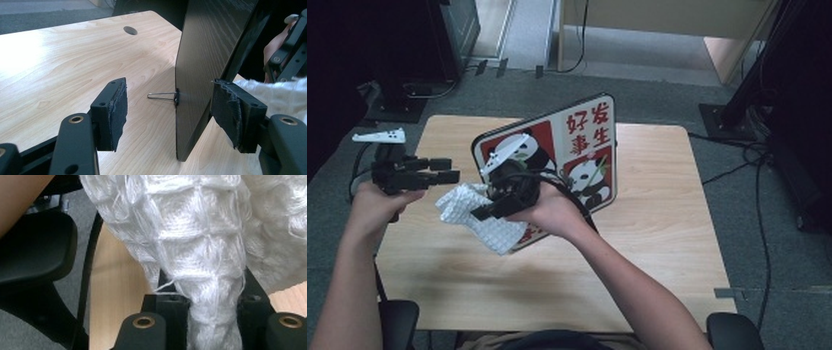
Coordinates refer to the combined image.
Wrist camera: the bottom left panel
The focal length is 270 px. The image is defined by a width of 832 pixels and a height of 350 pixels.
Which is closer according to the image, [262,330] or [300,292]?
[262,330]

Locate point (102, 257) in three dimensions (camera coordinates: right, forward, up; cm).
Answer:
(-7.1, 38.9, 0.8)

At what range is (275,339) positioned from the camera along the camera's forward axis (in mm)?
63

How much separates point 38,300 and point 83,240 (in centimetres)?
95.9

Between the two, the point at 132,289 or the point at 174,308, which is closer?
the point at 174,308

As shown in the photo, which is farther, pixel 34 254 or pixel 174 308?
pixel 34 254

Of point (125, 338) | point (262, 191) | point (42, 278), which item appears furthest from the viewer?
point (42, 278)

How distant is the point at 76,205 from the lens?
56.90 inches

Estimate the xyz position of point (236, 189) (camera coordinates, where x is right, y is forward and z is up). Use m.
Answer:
(0.024, 0.076, 0.021)

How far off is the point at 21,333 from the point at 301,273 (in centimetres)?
121.2

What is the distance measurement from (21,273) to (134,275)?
0.133 m

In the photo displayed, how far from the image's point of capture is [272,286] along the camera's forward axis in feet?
0.459

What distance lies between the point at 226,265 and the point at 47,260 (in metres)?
0.235

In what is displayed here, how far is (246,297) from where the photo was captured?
0.255 ft

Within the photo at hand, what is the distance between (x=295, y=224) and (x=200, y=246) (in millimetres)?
44

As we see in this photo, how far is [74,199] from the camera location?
1.476 meters

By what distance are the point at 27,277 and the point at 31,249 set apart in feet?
0.109

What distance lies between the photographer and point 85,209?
141.1 cm

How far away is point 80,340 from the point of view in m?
0.408

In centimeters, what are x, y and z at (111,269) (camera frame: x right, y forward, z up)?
(-5.7, 37.3, -0.9)

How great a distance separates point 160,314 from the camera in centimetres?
7.9

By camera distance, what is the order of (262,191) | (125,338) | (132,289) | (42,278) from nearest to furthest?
(125,338) → (262,191) → (42,278) → (132,289)

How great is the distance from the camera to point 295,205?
93 mm
